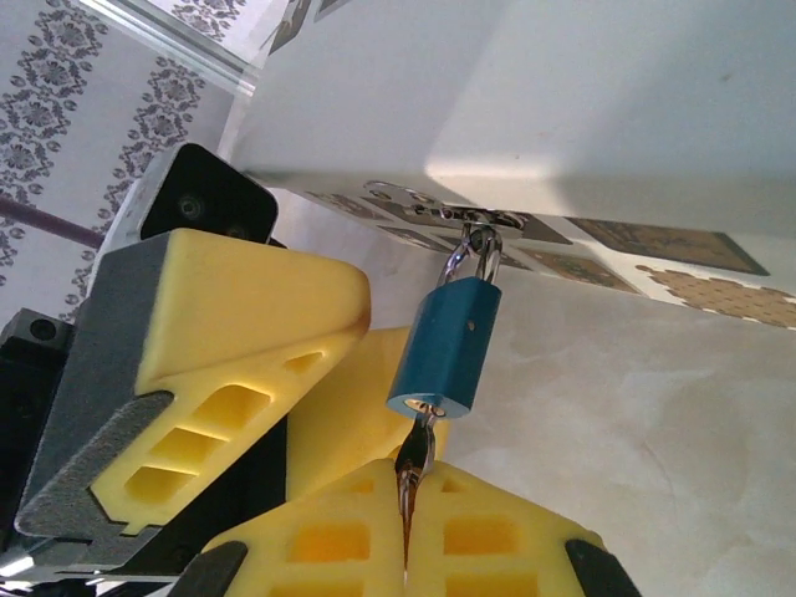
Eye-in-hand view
Operator: How wide is the small blue padlock @ [438, 376] from the gripper's point of view in mm?
Robot: 15 millimeters
Operator: What would a ruler say the small blue padlock @ [438, 376] is, lengthwise?
A. 140 millimeters B. 91 millimeters C. 60 millimeters D. 39 millimeters
Robot: D
Operator: depth from camera for the small blue padlock @ [438, 376]
A. 50 millimeters B. 88 millimeters C. 28 millimeters
Robot: B
